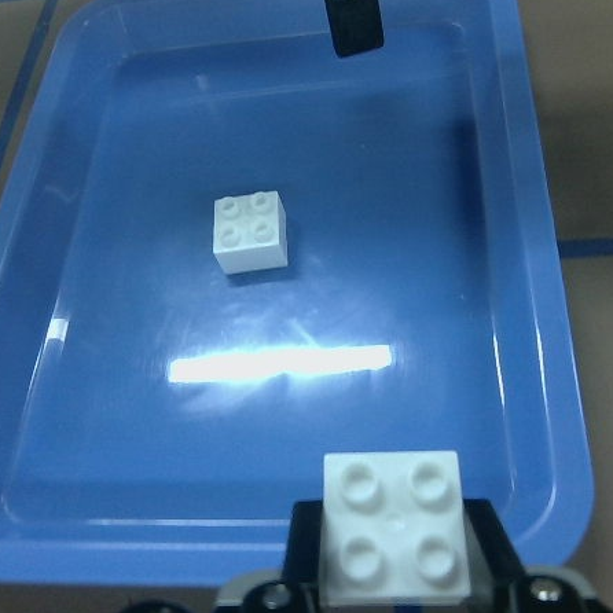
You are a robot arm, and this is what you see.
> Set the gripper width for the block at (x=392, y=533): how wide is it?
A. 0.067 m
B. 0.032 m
B
